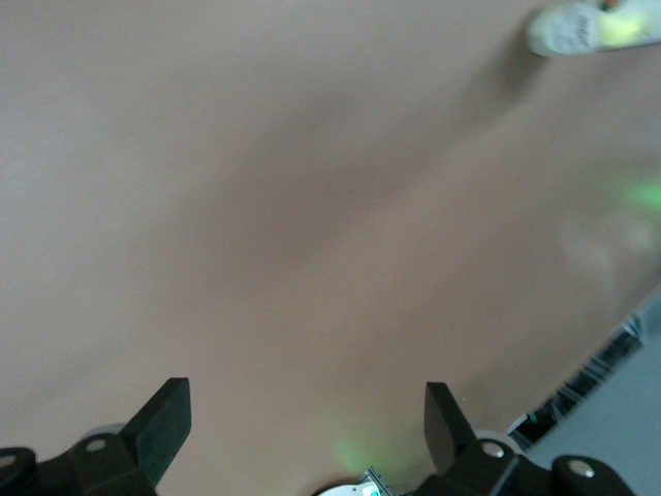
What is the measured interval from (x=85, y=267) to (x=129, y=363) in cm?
12.7

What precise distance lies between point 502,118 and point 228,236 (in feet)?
1.431

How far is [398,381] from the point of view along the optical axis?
2.187 feet

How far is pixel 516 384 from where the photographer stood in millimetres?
815

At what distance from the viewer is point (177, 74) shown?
40.4 cm

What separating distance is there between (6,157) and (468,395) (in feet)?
2.522

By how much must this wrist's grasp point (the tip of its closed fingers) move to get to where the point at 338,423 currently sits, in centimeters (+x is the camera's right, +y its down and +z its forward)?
(1.7, 21.0, 47.3)

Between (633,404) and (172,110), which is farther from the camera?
(633,404)

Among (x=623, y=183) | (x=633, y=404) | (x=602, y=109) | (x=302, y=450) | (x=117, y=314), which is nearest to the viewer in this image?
(x=117, y=314)

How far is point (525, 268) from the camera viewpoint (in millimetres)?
721

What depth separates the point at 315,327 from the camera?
1.854 ft

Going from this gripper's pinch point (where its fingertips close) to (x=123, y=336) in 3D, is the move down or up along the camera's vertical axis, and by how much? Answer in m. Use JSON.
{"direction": "down", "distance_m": 0.034}

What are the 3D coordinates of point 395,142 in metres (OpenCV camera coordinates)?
(0.081, -0.147, 0.532)

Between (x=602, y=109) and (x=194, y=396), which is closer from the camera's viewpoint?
(x=194, y=396)

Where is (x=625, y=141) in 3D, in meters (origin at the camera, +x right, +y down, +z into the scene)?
(0.541, -0.207, 0.735)

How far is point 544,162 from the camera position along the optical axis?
66.2 centimetres

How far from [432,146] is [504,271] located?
11.01 inches

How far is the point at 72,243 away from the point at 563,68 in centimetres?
71.7

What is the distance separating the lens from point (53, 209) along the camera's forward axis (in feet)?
1.289

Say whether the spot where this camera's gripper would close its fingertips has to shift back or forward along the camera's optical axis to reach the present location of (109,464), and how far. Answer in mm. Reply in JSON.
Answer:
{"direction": "back", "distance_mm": 68}

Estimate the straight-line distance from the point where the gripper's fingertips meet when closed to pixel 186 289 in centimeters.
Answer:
35.0

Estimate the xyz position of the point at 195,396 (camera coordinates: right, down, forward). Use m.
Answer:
(-0.180, 0.187, 0.519)

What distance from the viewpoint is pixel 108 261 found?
0.428m

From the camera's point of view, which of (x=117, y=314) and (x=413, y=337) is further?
(x=413, y=337)

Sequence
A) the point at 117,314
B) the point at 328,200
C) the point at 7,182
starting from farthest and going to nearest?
1. the point at 328,200
2. the point at 117,314
3. the point at 7,182

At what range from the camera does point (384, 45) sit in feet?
1.596

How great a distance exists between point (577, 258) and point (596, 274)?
0.278 ft
